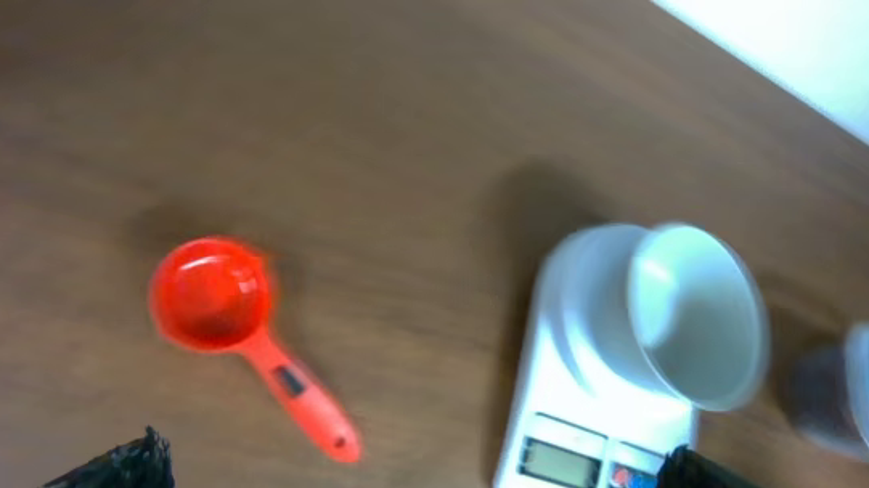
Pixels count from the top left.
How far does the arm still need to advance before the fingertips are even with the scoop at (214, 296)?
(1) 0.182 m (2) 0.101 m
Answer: 1
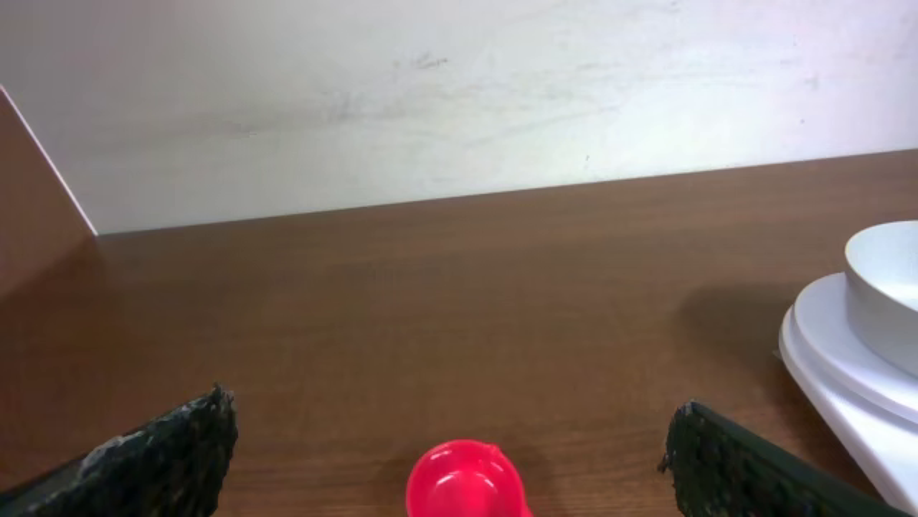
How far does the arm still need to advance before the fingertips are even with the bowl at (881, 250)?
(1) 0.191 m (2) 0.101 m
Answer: 1
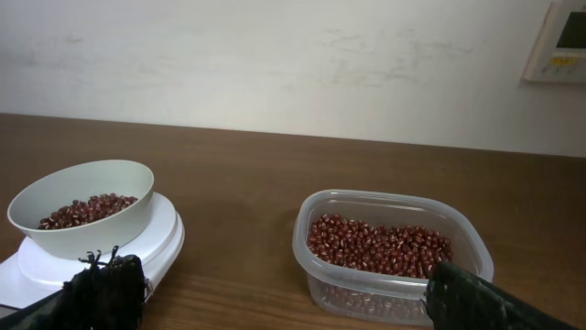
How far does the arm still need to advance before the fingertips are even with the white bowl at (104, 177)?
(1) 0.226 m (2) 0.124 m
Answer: 1
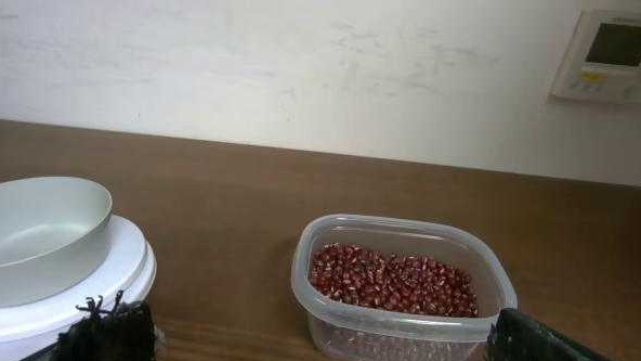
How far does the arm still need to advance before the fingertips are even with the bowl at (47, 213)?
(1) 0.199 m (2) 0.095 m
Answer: 1
